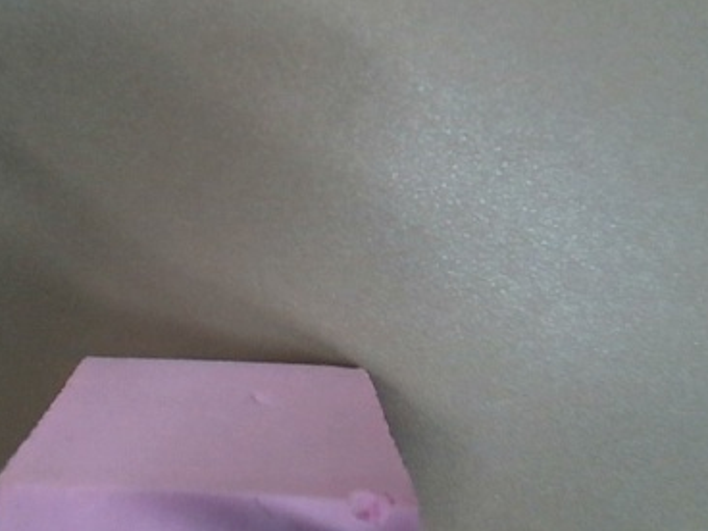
**What's the distance to pixel 104,308 from the camera position? Round it. Say it as you would aloud.**
Sixteen centimetres

**What depth does the camera see pixel 420,391 at? Round it. Say it as you would aloud.**
Seventeen centimetres

**Tell me how far into the scene the pink block at 206,520 sits, measured from the camera. Round it. Say it as you would aloud.**
Eleven centimetres

**What's the range from the camera to pixel 349,129? Round it. Say it as you would aloud.**
Sixteen centimetres

**what is distance of pixel 695,333 to the camera
Round it. Say it as you would aloud.**
Seventeen centimetres

**Please tell me the depth of pixel 522,91 as seen from the camera. Round it. Say it as you would aloud.**
Sixteen centimetres

